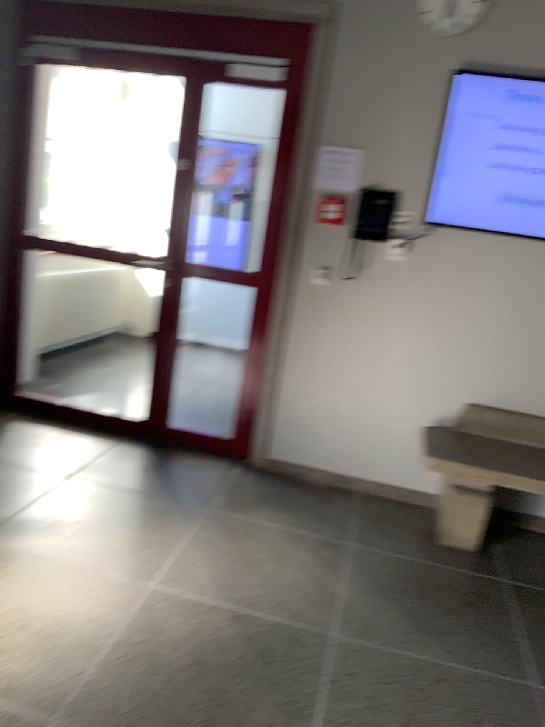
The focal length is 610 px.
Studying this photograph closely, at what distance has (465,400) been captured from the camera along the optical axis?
10.6ft

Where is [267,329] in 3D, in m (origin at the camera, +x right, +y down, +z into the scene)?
(-0.04, -0.18, 3.39)

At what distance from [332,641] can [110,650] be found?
75 cm

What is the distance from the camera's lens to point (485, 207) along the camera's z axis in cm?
298

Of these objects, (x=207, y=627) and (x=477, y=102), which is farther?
(x=477, y=102)

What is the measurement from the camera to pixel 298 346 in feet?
11.1

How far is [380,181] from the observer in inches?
123

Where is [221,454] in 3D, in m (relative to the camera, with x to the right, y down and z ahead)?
(-0.31, 0.55, 3.63)

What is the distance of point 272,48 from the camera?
3.14m

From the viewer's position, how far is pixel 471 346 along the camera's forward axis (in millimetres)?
3182

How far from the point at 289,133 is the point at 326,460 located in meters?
1.79

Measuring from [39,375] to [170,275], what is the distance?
1867 millimetres

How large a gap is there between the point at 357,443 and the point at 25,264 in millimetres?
2279

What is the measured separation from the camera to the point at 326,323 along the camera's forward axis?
332cm

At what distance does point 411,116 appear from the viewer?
9.96ft

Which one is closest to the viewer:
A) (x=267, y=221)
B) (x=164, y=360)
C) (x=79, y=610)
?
(x=79, y=610)

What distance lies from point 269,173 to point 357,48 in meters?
0.74

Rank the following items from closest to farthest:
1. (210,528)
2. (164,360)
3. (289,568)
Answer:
(289,568) → (210,528) → (164,360)

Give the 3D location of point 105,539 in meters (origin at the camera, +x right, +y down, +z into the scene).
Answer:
(-0.70, 0.74, 2.54)

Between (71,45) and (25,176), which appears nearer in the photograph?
(71,45)

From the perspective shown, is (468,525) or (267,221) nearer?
(468,525)

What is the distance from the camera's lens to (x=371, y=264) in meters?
3.21

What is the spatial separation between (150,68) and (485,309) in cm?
220
